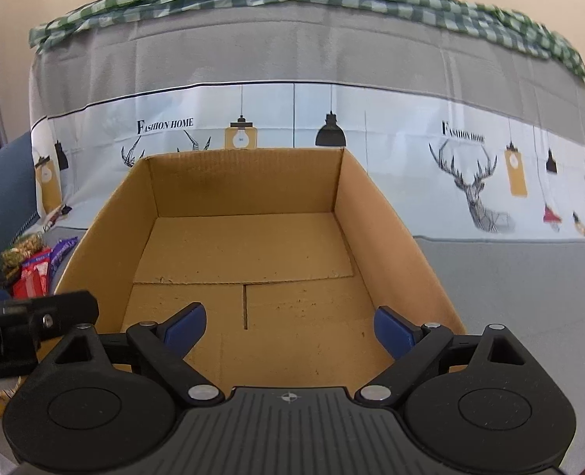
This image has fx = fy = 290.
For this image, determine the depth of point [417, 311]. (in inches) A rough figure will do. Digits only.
8
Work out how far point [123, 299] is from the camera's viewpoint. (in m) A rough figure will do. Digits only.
0.27
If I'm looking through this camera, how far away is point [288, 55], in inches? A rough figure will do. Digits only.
18
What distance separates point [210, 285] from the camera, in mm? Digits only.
314
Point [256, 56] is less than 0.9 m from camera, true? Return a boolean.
True
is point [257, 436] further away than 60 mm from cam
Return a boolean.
False
